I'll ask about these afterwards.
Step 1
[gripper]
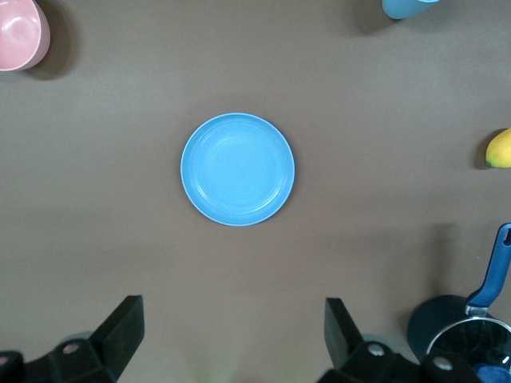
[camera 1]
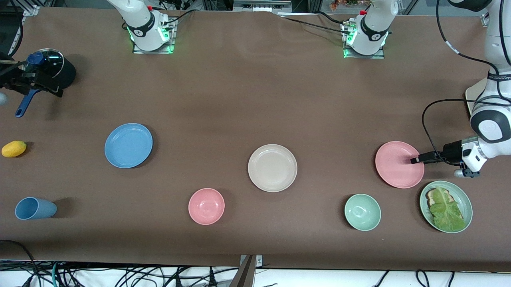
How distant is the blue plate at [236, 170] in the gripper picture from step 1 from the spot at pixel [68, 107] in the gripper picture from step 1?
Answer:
A string stretched from the spot at pixel [68, 107] in the gripper picture from step 1 to the blue plate at [236, 170] in the gripper picture from step 1 would measure 32.2 cm.
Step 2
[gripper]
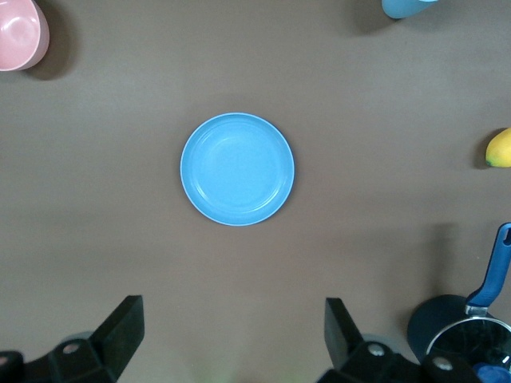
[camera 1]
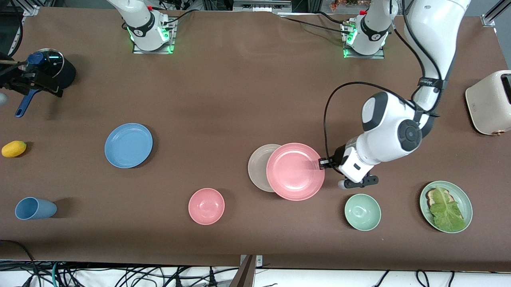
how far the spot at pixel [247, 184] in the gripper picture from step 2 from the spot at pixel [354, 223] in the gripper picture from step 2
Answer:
The vector from the spot at pixel [247, 184] in the gripper picture from step 2 to the spot at pixel [354, 223] in the gripper picture from step 2 has a length of 21.4 cm.
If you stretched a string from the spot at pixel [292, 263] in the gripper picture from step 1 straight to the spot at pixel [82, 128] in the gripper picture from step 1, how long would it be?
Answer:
The distance separating the spot at pixel [292, 263] in the gripper picture from step 1 and the spot at pixel [82, 128] in the gripper picture from step 1 is roughly 46.4 cm.
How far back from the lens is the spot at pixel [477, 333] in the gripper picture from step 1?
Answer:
Along the camera's viewing axis, the spot at pixel [477, 333] in the gripper picture from step 1 is 54.8 cm out.
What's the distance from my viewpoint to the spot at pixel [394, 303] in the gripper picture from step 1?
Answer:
The range from the camera to the spot at pixel [394, 303] in the gripper picture from step 1 is 61.4 cm.
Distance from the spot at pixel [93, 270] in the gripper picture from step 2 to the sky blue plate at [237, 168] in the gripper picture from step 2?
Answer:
The distance from the sky blue plate at [237, 168] in the gripper picture from step 2 to the spot at pixel [93, 270] in the gripper picture from step 2 is 36.0 cm.
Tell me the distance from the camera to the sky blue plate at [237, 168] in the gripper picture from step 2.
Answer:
Along the camera's viewing axis, the sky blue plate at [237, 168] in the gripper picture from step 2 is 55.8 cm out.
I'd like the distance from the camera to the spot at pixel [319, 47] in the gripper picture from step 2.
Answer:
The range from the camera to the spot at pixel [319, 47] in the gripper picture from step 2 is 52.1 cm.
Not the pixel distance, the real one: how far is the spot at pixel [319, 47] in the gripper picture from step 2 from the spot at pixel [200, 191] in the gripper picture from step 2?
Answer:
Measured in 3D, the distance from the spot at pixel [319, 47] in the gripper picture from step 2 to the spot at pixel [200, 191] in the gripper picture from step 2 is 32.5 cm.
